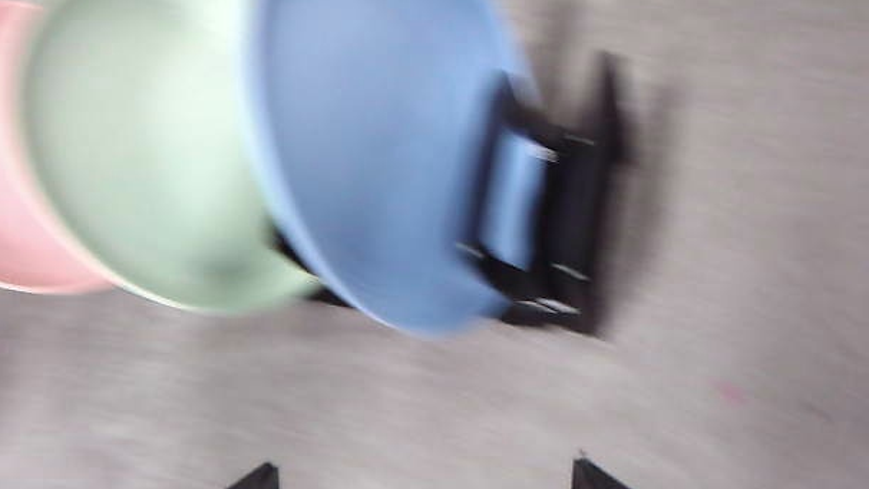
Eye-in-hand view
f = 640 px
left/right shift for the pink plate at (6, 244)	Left by 27.7 centimeters
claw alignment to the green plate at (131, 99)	Left by 16.3 centimeters; up by 6.0 centimeters
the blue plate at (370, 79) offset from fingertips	Left by 2.4 centimeters; up by 7.1 centimeters; forward by 22.0 centimeters
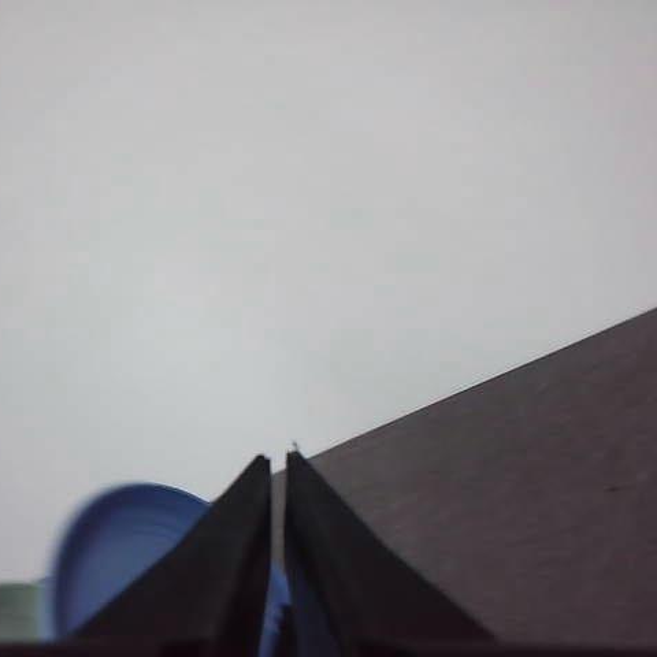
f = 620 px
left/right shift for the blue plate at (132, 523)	Left by 8.7 centimeters
